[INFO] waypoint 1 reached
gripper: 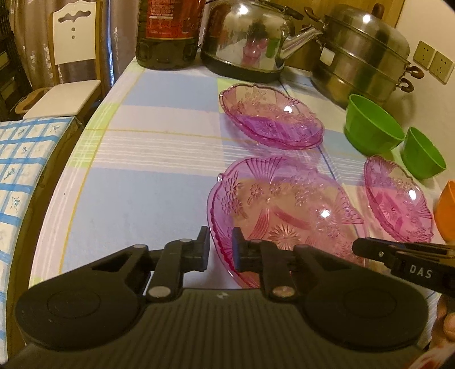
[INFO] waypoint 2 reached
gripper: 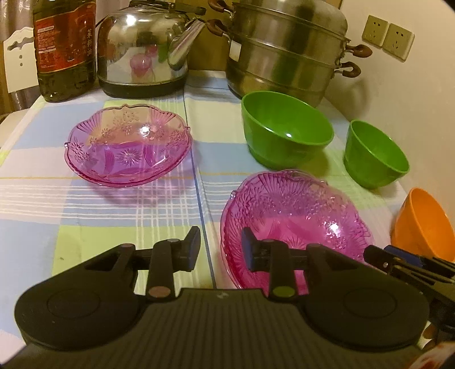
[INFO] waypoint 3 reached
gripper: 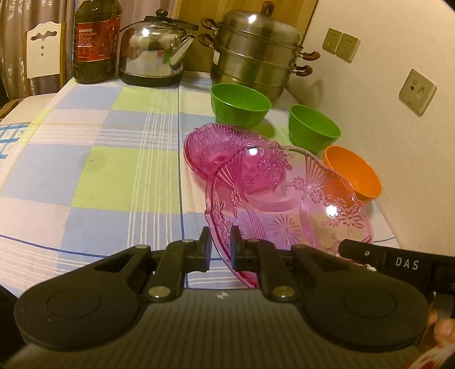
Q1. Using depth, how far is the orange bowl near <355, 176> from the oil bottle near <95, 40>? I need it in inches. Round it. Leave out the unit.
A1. 32

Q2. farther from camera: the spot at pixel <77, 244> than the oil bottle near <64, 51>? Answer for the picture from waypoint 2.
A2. no

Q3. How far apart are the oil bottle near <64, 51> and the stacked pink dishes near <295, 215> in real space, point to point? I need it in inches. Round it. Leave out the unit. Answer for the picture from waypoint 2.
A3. 21

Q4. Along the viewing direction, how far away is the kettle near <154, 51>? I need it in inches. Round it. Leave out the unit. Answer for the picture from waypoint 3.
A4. 21

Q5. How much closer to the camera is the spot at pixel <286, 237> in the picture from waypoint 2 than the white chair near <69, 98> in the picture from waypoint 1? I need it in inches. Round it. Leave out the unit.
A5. 25

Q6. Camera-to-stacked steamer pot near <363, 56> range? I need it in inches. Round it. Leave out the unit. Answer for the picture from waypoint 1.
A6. 15

